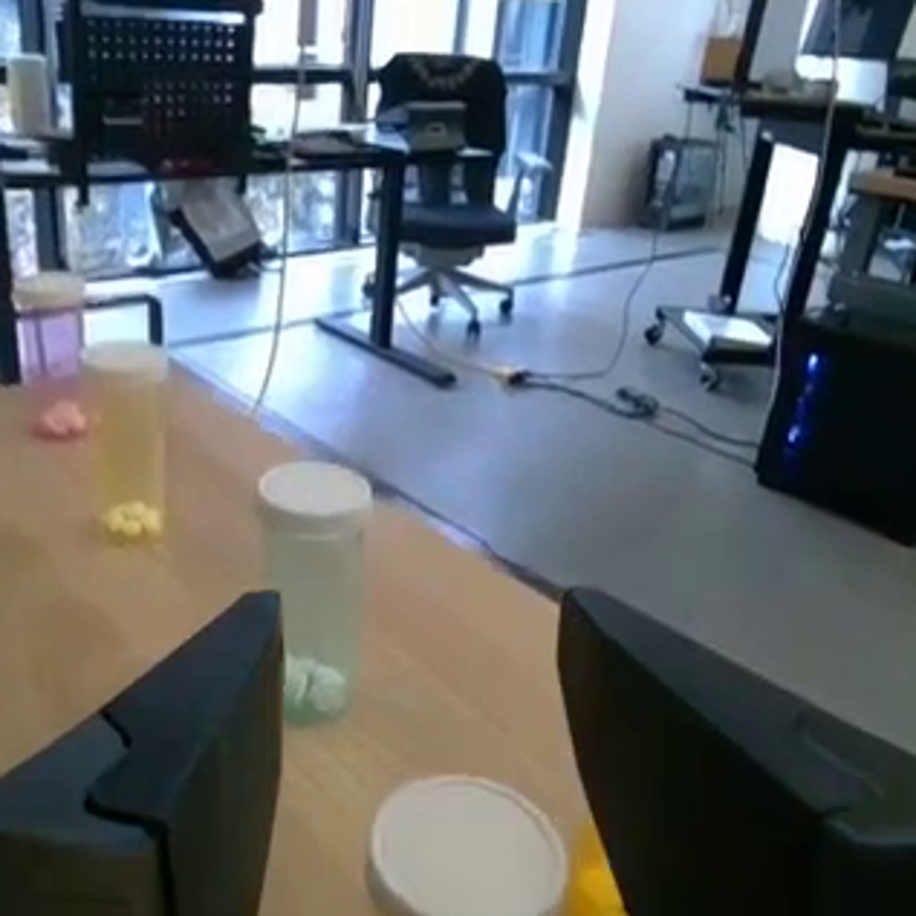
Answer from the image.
<question>Quick one: is the white cap at <313, 492> under 5 centimetres wide? True or false?</question>
<answer>true</answer>
